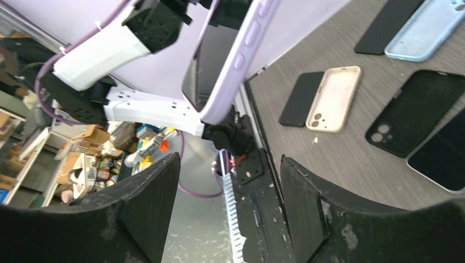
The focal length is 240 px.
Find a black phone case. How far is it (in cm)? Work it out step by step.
Location: (428, 94)
Edges: (383, 150), (445, 73)
Size in the image = sqrt((445 - 383)**2 + (150 - 73)**2) = 99 px
Physical size ~ 15.3 cm
Depth = focal length * physical size / size in the image = 240 * 15.3 / 99 = 37.1 cm
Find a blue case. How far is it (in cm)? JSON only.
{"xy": [436, 18], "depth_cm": 42.0}
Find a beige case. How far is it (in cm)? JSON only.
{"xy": [330, 108], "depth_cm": 48.1}
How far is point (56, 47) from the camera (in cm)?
63.5
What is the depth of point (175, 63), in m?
0.74
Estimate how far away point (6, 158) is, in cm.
288.8
